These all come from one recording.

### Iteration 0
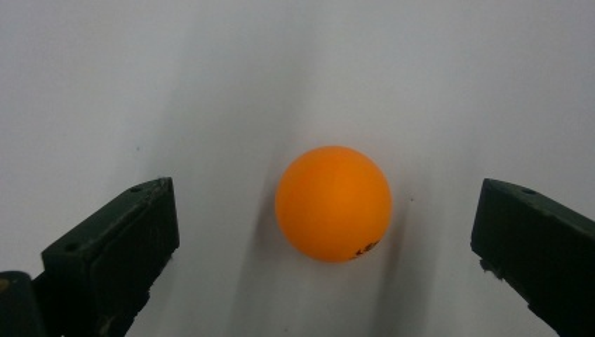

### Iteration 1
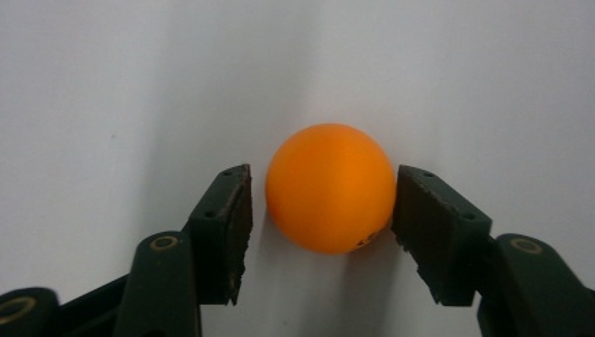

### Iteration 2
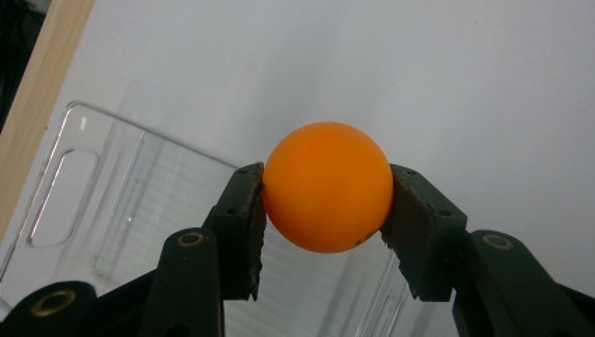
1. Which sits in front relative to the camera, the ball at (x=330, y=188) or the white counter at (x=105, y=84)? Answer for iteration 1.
the ball
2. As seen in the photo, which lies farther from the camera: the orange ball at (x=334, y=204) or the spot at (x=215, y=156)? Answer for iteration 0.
the spot at (x=215, y=156)
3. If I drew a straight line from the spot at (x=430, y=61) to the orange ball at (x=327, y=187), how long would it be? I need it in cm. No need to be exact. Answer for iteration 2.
21 cm
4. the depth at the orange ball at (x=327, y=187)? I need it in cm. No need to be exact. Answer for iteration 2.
7 cm
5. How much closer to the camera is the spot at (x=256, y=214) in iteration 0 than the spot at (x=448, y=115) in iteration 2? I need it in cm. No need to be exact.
9 cm
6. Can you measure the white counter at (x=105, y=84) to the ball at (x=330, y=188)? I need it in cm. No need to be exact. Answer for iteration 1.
12 cm
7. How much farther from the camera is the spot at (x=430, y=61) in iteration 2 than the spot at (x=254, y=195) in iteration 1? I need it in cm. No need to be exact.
11 cm
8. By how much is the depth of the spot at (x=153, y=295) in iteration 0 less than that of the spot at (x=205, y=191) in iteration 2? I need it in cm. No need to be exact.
14 cm
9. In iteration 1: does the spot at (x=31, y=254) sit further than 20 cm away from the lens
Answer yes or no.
no
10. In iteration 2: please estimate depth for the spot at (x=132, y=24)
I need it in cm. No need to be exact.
32 cm
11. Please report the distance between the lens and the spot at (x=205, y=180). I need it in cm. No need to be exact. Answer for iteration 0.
14 cm
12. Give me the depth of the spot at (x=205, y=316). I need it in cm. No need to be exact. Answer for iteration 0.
13 cm
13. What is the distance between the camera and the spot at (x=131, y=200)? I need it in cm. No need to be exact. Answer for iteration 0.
7 cm
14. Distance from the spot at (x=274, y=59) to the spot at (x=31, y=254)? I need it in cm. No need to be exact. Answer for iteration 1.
14 cm
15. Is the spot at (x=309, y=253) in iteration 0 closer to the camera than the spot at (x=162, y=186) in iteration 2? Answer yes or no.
yes
